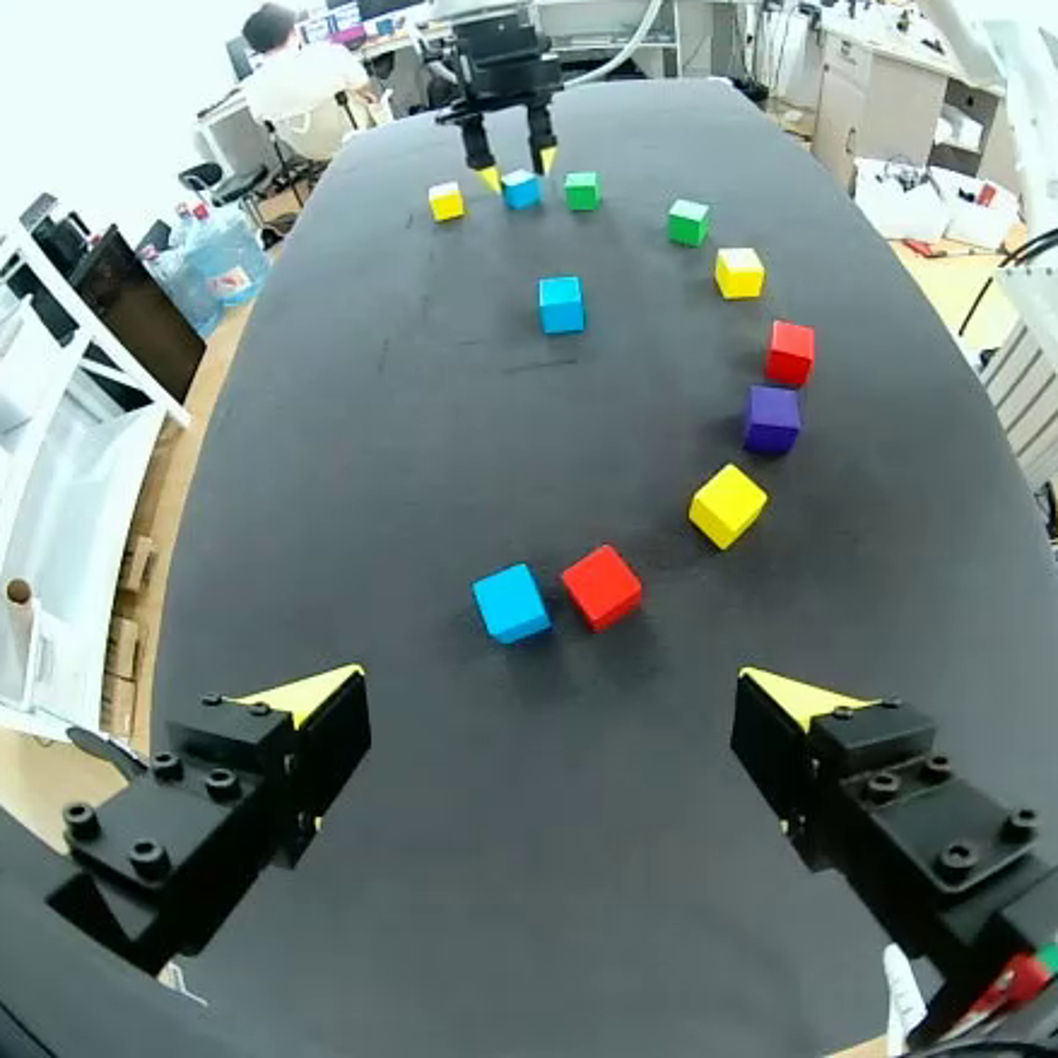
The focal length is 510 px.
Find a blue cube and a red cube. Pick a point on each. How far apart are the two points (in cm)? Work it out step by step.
Blue cube: at (512, 606), depth ≈ 25.3 cm
Red cube: at (603, 586), depth ≈ 25.1 cm
Gap in the image plane ≈ 4.7 cm
Depth gap = 25.3 - 25.1 = 0.2 cm
Distance = √(gap in the image plane² + depth gap²) = √(4.7² + 0.2²) = 4.7 cm
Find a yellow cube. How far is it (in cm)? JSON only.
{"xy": [726, 504], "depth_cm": 26.1}
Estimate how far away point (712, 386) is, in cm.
33.4
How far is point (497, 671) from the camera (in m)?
0.265
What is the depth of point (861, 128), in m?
1.319
